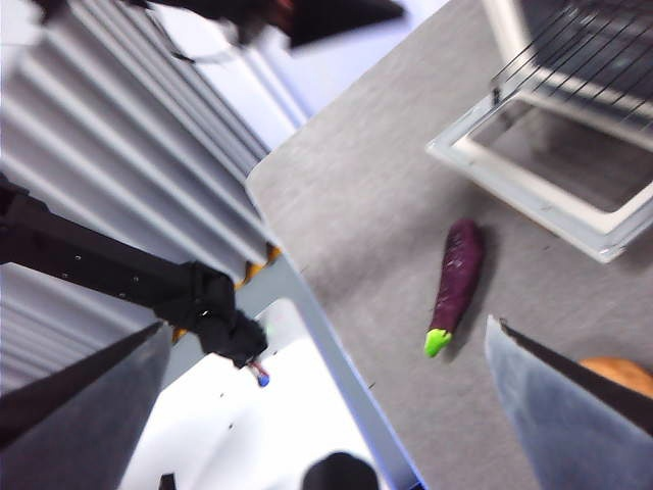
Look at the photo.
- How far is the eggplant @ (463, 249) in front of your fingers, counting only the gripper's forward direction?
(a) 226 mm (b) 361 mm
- (b) 361 mm
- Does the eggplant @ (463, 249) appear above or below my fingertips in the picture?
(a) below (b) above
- (b) above
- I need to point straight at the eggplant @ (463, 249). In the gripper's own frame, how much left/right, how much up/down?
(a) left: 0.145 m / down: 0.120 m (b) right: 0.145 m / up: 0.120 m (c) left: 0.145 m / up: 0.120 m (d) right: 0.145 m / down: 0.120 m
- (d) right: 0.145 m / down: 0.120 m
